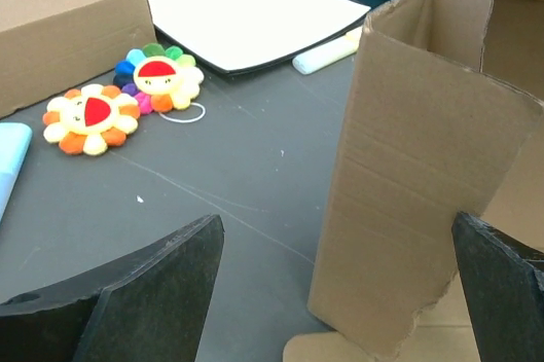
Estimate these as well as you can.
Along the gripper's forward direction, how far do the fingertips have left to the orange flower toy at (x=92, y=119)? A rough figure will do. I'd say 140 mm.
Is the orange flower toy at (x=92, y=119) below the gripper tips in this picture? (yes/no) No.
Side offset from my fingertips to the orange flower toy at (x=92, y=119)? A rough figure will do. It's 184 mm to the left.
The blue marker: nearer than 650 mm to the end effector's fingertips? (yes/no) yes
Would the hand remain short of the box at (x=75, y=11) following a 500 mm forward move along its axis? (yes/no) no
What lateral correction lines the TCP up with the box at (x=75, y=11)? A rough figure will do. Probably 208 mm to the left.
